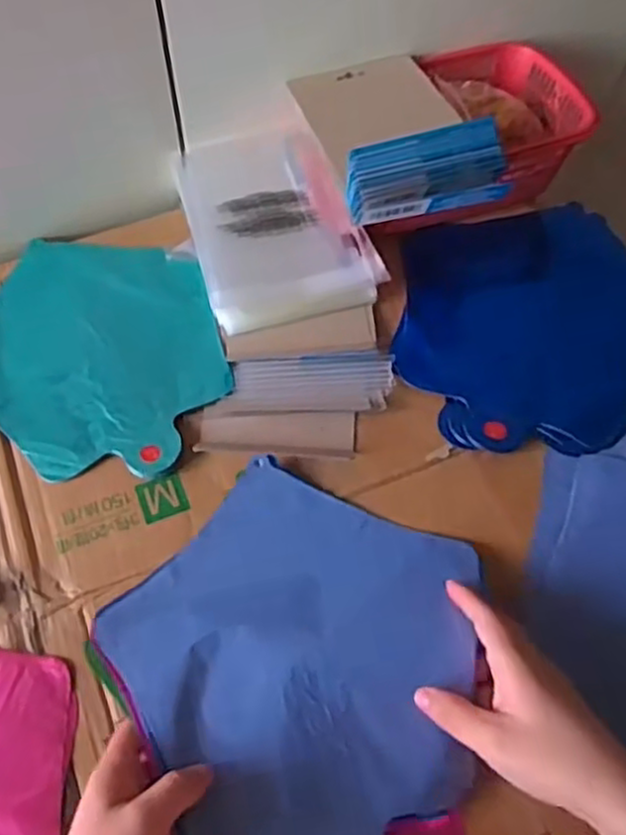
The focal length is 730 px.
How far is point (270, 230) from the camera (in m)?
0.603
